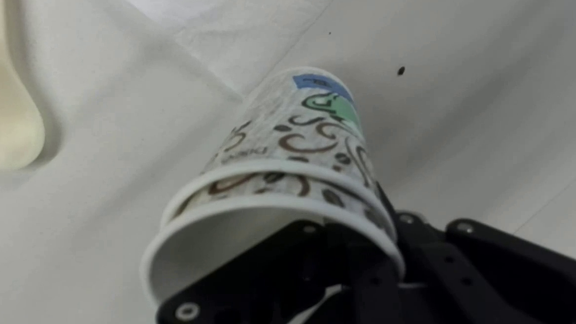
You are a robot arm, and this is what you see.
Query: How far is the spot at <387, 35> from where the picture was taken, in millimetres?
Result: It's 240 mm away.
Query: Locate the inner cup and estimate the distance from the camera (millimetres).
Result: <288, 184>, 106 mm
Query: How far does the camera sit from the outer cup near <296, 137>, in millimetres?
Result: Estimated at 127 mm.
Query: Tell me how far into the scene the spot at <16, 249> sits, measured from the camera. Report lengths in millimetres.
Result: Around 221 mm.
